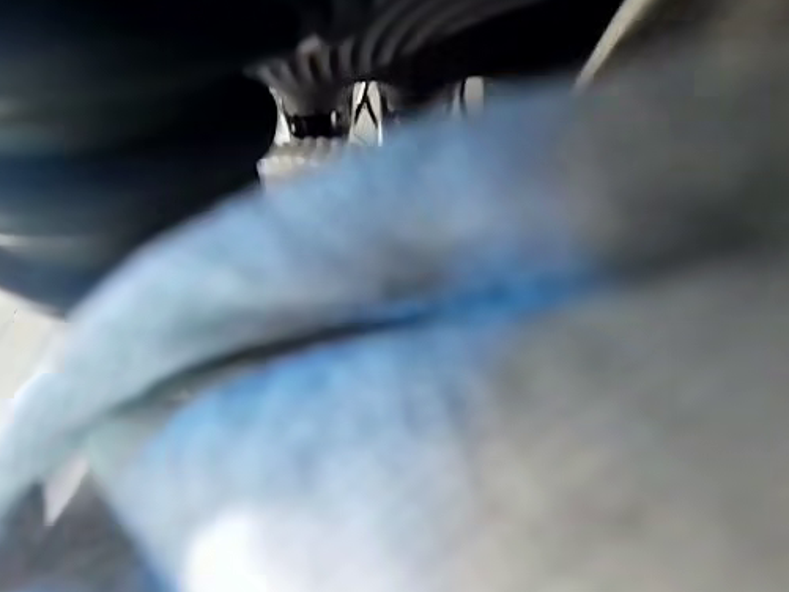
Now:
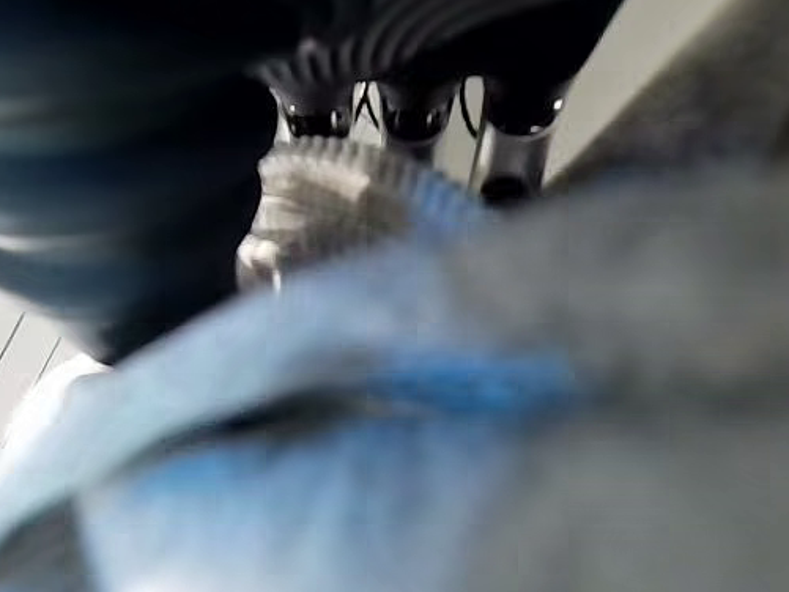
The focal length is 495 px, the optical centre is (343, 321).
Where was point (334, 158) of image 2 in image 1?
moved
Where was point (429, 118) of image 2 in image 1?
on the gripper
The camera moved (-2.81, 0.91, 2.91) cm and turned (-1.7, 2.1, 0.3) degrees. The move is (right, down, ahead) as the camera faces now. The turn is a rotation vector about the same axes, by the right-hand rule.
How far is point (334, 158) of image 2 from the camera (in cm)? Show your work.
Match in image 1: it moved, so can't triangulate
Estimated depth ~ 10.6 cm
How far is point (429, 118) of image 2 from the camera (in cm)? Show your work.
Match in image 1: it moves with the camera, so can't triangulate
Estimated depth ~ 11.5 cm
